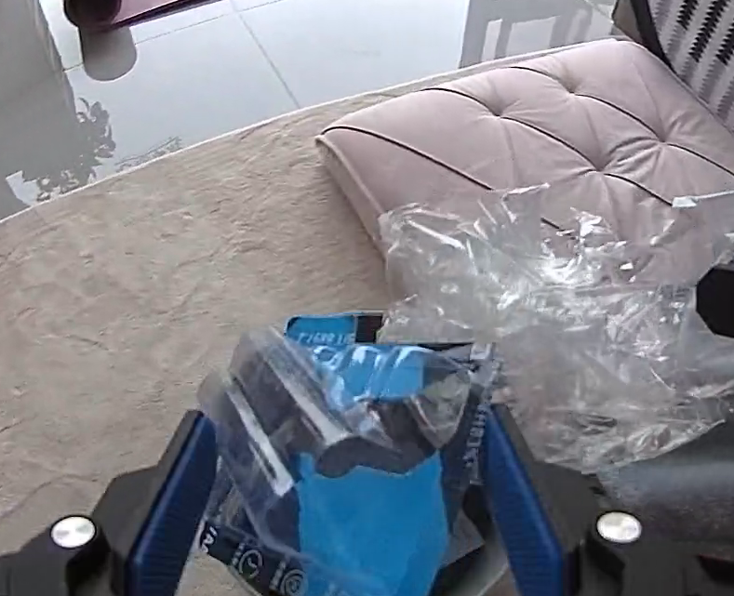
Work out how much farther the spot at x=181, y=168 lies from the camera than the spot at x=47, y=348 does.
approx. 6 in
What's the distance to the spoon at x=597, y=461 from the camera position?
no spoon in this image
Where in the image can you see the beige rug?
x=84, y=345
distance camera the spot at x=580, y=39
approx. 42 in
